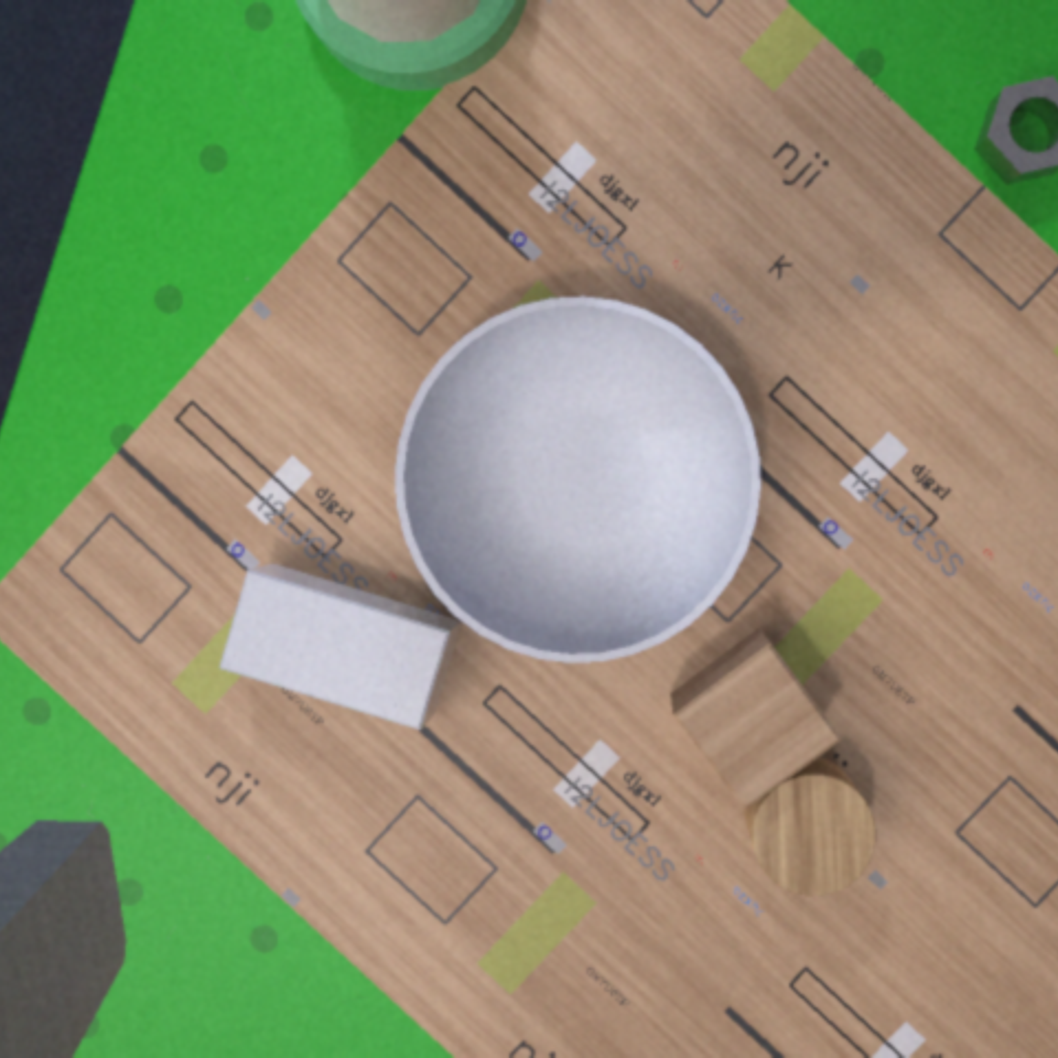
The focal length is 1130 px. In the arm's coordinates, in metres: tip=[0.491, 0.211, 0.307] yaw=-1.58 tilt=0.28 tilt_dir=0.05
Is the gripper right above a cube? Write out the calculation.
Cube: at (752, 719)
Spot straight below the gripper: (635, 598)
Gap right in the picture ≈ 0.042 m
Gap up in the picture ≈ -0.040 m
Picture right, in the arm's axes = (cos(yaw), sin(yaw)) = (cos(-1.58), sin(-1.58)) = (-0.009, -1.000)
Picture up, in the arm's axes = (-sin(yaw), cos(yaw)) = (1.000, -0.009)
Move = gap right × picture right + gap up × picture up = 0.042 × (-0.009, -1.000) + (-0.040) × (1.000, -0.009) = (-0.040, -0.042) m
New position = tip + move = (0.491, 0.211) + (-0.040, -0.042) = (0.451, 0.169) m
Length of the move = √((-0.040)² + (-0.042)²) = 0.058 m
Lined up (within 0.02 m)? 0.058 ≥ 0.02, so no
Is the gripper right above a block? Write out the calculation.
Block: at (340, 644)
Spot straight below the gripper: (635, 598)
Gap right in the picture ≈ -0.108 m
Gap up in the picture ≈ -0.016 m
Picture right, in the arm's axes = (cos(yaw), sin(yaw)) = (cos(-1.58), sin(-1.58)) = (-0.009, -1.000)
Picture up, in the arm's axes = (-sin(yaw), cos(yaw)) = (1.000, -0.009)
Move = gap right × picture right + gap up × picture up = -0.108 × (-0.009, -1.000) + (-0.016) × (1.000, -0.009) = (-0.015, 0.108) m
New position = tip + move = (0.491, 0.211) + (-0.015, 0.108) = (0.476, 0.319) m
Length of the move = √((-0.015)² + 0.108²) = 0.109 m
Lined up (within 0.02 m)? 0.109 ≥ 0.02, so no
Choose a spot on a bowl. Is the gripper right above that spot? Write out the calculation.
Bowl: at (578, 479)
Spot straight below the gripper: (635, 598)
Gap right in the picture ≈ -0.022 m
Gap up in the picture ≈ 0.045 m
Picture right, in the arm's axes = (cos(yaw), sin(yaw)) = (cos(-1.58), sin(-1.58)) = (-0.009, -1.000)
Picture up, in the arm's axes = (-sin(yaw), cos(yaw)) = (1.000, -0.009)
Move = gap right × picture right + gap up × picture up = -0.022 × (-0.009, -1.000) + 0.045 × (1.000, -0.009) = (0.045, 0.022) m
New position = tip + move = (0.491, 0.211) + (0.045, 0.022) = (0.536, 0.233) m
Length of the move = √(0.045² + 0.022²) = 0.050 m
Lined up (within 0.02 m)? 0.050 ≥ 0.02, so no
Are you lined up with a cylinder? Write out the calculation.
Cylinder: at (812, 832)
Spot straight below the gripper: (635, 598)
Gap right in the picture ≈ 0.066 m
Gap up in the picture ≈ -0.083 m
Picture right, in the arm's axes = (cos(yaw), sin(yaw)) = (cos(-1.58), sin(-1.58)) = (-0.009, -1.000)
Picture up, in the arm's axes = (-sin(yaw), cos(yaw)) = (1.000, -0.009)
Move = gap right × picture right + gap up × picture up = 0.066 × (-0.009, -1.000) + (-0.083) × (1.000, -0.009) = (-0.084, -0.065) m
New position = tip + move = (0.491, 0.211) + (-0.084, -0.065) = (0.407, 0.146) m
Length of the move = √((-0.084)² + (-0.065)²) = 0.106 m
Lined up (within 0.02 m)? 0.106 ≥ 0.02, so no
